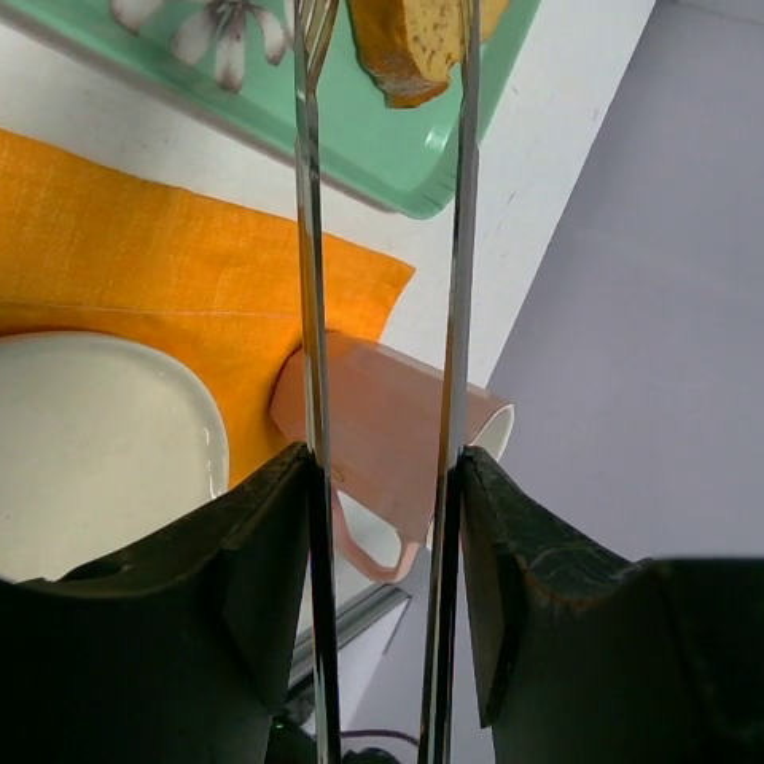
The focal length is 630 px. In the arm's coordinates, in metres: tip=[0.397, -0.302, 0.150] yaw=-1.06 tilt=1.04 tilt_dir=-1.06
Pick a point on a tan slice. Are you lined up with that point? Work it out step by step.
Tan slice: pixel (408, 38)
Where the gripper would land if it went straight down: (58, 290)
Offset right in the image ≈ 0.162 m
Offset up in the image ≈ 0.023 m
Image right, in the arm's axes = (cos(yaw), sin(yaw)) = (cos(-1.06), sin(-1.06)) = (0.489, -0.872)
Image up, in the arm's axes = (-sin(yaw), cos(yaw)) = (0.872, 0.489)
Move = offset right × image right + offset up × image up = 0.162 × (0.489, -0.872) + 0.023 × (0.872, 0.489) = (0.099, -0.130) m
Goal = tip + move = (0.397, -0.302) + (0.099, -0.130) = (0.496, -0.432) m
Length of the move = √(0.099² + (-0.130)²) = 0.163 m
Lined up (within 0.02 m)? 0.163 ≥ 0.02, so no
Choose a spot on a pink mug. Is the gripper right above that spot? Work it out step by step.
Pink mug: pixel (382, 393)
Where the gripper would land if it went straight down: (58, 290)
Offset right in the image ≈ 0.089 m
Offset up in the image ≈ -0.109 m
Image right, in the arm's axes = (cos(yaw), sin(yaw)) = (cos(-1.06), sin(-1.06)) = (0.489, -0.872)
Image up, in the arm's axes = (-sin(yaw), cos(yaw)) = (0.872, 0.489)
Move = offset right × image right + offset up × image up = 0.089 × (0.489, -0.872) + (-0.109) × (0.872, 0.489) = (-0.052, -0.131) m
Goal = tip + move = (0.397, -0.302) + (-0.052, -0.131) = (0.345, -0.433) m
Length of the move = √((-0.052)² + (-0.131)²) = 0.141 m
Lined up (within 0.02 m)? 0.141 ≥ 0.02, so no
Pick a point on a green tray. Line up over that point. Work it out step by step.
Green tray: pixel (385, 155)
Where the gripper would land if it went straight down: (58, 290)
Offset right in the image ≈ 0.180 m
Offset up in the image ≈ -0.045 m, after correcting for the viewing angle (in raw pixels, the point is above the landing spot)
Image right, in the arm's axes = (cos(yaw), sin(yaw)) = (cos(-1.06), sin(-1.06)) = (0.489, -0.872)
Image up, in the arm's axes = (-sin(yaw), cos(yaw)) = (0.872, 0.489)
Move = offset right × image right + offset up × image up = 0.180 × (0.489, -0.872) + (-0.045) × (0.872, 0.489) = (0.049, -0.179) m
Goal = tip + move = (0.397, -0.302) + (0.049, -0.179) = (0.446, -0.481) m
Length of the move = √(0.049² + (-0.179)²) = 0.186 m
Lined up before the move (within 0.02 m)? 0.186 ≥ 0.02, so no
